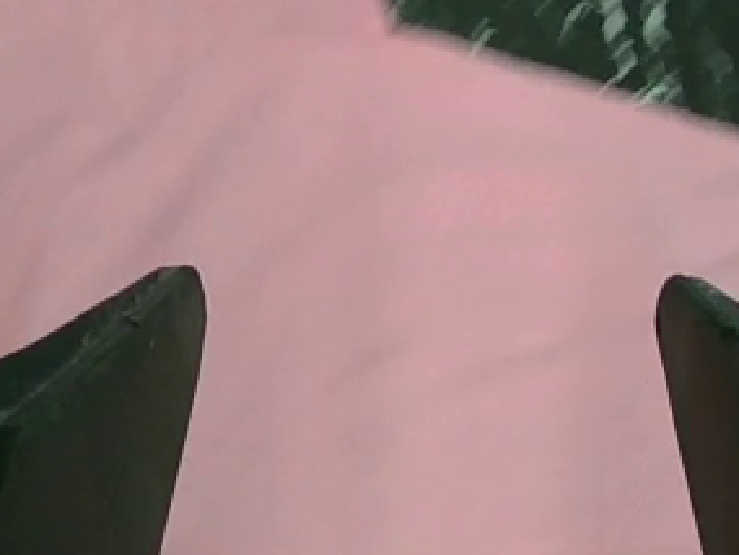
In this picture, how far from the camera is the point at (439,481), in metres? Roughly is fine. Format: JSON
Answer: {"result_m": 0.44}
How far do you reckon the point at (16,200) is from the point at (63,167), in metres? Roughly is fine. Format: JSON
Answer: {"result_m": 0.02}
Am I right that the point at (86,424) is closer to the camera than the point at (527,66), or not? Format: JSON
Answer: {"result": true}
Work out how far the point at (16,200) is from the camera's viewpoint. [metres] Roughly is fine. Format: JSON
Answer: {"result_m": 0.38}
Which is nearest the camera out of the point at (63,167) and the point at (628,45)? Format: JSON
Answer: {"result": "point at (63,167)"}
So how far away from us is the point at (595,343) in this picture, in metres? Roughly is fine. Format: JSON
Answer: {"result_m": 0.50}
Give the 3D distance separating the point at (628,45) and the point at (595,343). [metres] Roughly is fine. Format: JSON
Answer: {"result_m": 0.19}
